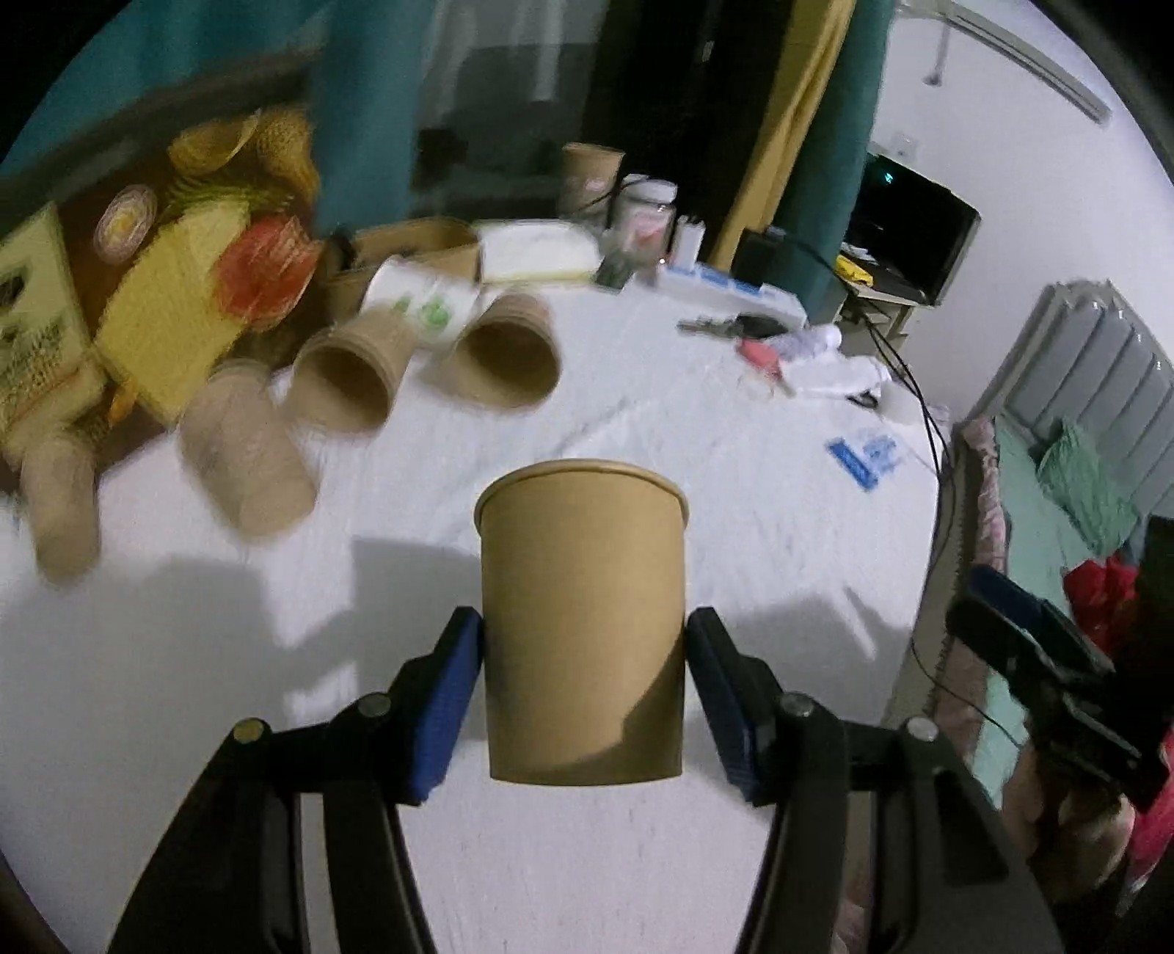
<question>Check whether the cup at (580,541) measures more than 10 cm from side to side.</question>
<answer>no</answer>
